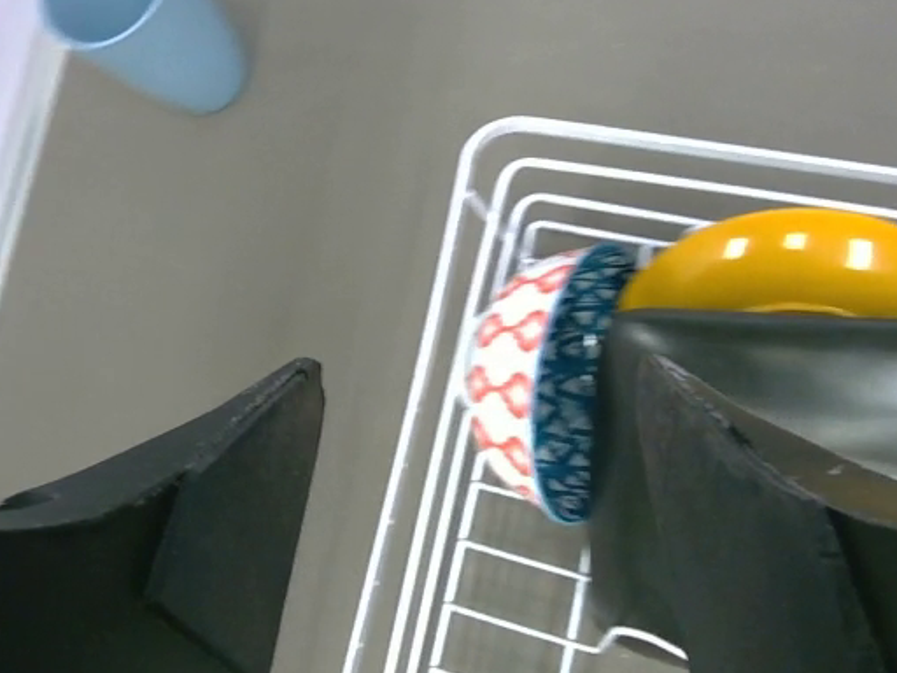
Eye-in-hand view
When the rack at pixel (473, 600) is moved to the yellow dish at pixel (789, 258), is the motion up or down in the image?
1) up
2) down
1) up
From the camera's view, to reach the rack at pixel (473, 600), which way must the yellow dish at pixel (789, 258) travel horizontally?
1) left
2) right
1) left
